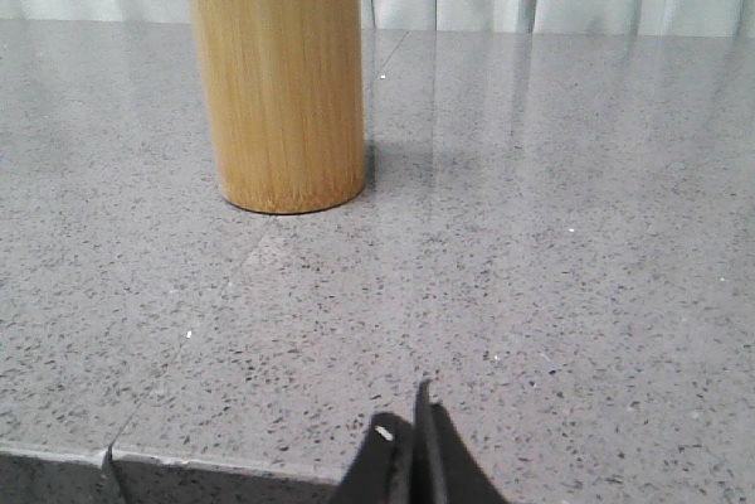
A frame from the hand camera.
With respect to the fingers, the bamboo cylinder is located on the left.
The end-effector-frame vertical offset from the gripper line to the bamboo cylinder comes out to 5.0 centimetres up.
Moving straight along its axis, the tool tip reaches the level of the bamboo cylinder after 20.0 centimetres.
